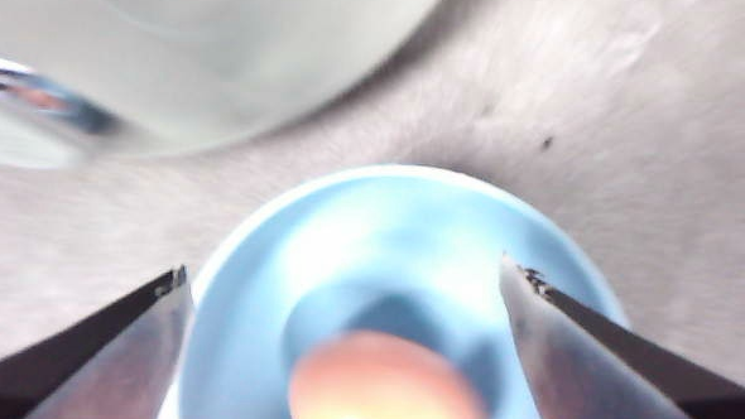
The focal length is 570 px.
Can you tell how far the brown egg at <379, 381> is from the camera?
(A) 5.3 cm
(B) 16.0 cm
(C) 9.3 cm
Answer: B
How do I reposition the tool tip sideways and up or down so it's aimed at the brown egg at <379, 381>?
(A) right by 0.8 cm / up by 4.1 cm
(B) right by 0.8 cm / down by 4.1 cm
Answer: B
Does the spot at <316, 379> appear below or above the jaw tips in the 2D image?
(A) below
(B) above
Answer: A
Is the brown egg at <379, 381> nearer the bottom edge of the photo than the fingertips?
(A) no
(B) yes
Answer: B
